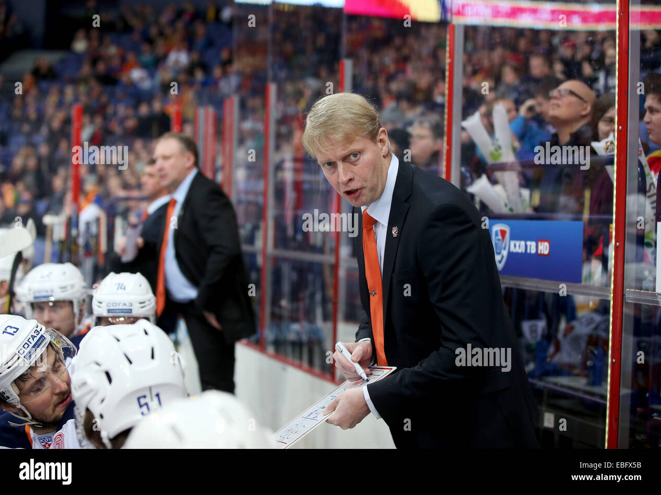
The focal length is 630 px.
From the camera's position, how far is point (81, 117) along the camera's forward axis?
17.6 ft

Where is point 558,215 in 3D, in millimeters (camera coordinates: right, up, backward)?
(1035, 147, -2850)

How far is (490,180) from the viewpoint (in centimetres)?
314

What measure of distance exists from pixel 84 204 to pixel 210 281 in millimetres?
3699

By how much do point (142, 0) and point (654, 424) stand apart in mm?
16034

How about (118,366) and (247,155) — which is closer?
(118,366)

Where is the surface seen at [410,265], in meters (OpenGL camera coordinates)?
(0.23, -0.05, -1.79)

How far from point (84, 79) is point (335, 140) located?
1277cm

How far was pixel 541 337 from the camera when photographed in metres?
3.28

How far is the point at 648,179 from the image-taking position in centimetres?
219

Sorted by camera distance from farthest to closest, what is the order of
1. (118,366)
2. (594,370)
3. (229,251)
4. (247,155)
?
1. (247,155)
2. (229,251)
3. (594,370)
4. (118,366)

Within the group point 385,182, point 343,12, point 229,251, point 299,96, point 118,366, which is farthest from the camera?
point 299,96

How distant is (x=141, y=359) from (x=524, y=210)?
2043 millimetres

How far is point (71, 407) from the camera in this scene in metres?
2.02

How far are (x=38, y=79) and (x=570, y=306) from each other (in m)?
12.8

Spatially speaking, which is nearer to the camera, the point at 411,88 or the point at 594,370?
the point at 594,370

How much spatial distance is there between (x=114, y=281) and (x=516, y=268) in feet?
6.18

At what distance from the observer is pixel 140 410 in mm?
1463

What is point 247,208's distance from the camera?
641 cm

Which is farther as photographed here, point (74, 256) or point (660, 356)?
point (74, 256)

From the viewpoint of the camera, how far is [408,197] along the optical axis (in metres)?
1.84

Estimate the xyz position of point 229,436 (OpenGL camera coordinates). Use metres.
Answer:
(-0.19, -0.36, -1.18)

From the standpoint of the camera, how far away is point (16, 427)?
202 centimetres
